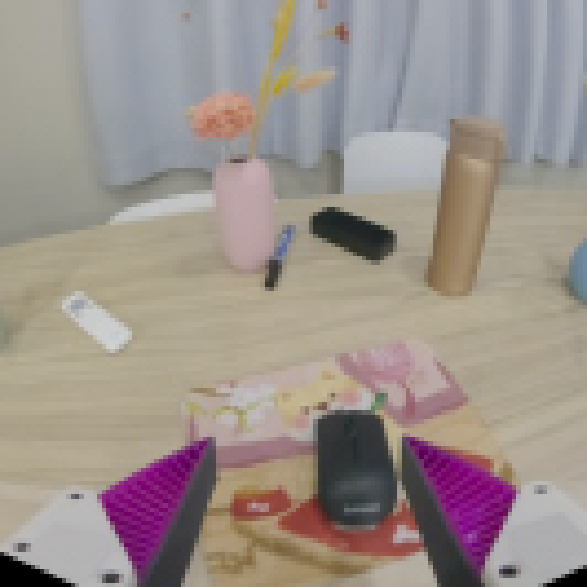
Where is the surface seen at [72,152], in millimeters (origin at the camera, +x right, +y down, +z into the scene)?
(-627, -399, 908)

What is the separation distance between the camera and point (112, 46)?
0.70 meters

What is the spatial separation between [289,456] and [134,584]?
24.8 cm

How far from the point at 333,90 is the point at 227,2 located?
0.38 m

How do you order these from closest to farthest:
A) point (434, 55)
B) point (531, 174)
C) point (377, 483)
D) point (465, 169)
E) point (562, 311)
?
point (377, 483) < point (465, 169) < point (562, 311) < point (434, 55) < point (531, 174)

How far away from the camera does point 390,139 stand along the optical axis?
100.1 centimetres

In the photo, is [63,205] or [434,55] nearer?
[434,55]

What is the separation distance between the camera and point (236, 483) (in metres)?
0.28

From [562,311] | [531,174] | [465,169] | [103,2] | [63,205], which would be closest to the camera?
[465,169]

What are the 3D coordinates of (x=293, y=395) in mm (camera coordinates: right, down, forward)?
(0, 94, 349)

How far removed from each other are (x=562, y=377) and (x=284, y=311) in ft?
1.08

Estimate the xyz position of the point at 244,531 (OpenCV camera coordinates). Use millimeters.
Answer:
(-38, 176, 245)

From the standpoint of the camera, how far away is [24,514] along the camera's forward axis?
0.23m

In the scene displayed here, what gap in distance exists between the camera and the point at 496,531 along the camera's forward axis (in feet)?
0.26

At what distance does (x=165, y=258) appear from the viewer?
0.54 metres

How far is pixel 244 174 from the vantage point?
42.0cm

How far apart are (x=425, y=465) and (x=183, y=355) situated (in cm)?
31.6

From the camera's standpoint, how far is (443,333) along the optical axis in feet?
1.34

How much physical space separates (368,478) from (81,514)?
205mm

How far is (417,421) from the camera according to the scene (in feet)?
1.04

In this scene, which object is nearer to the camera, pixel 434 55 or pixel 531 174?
pixel 434 55

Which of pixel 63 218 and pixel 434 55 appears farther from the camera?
pixel 63 218

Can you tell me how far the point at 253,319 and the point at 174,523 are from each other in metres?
0.34
